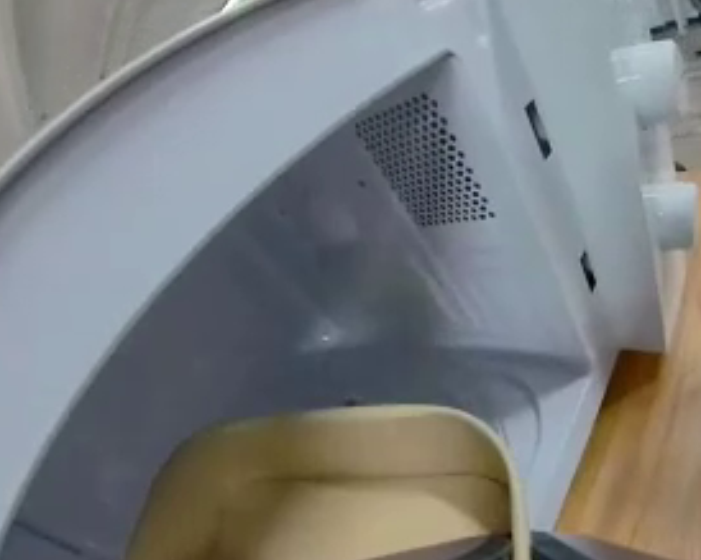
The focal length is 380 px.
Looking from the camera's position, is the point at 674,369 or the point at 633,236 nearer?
the point at 633,236

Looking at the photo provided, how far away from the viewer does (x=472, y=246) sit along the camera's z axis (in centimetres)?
18.5

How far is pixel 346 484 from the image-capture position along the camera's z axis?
0.489 ft

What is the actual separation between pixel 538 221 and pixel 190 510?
204 millimetres

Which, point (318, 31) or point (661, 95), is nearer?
point (318, 31)

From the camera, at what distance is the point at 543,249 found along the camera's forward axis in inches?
6.10

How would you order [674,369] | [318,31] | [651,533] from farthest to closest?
1. [674,369]
2. [651,533]
3. [318,31]

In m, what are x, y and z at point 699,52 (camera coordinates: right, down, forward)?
(2.663, -2.171, 2.202)

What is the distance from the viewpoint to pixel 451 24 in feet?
0.377

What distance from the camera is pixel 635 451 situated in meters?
0.164

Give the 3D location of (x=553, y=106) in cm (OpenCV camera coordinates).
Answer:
(7.8, -7.7, 14.2)

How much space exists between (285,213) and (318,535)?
0.215 m

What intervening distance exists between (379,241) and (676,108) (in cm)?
17.8

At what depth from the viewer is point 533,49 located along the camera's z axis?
0.132 meters

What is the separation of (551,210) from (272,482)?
6.83 inches

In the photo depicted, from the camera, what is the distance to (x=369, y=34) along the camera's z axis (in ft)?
0.321

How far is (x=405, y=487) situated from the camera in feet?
0.468
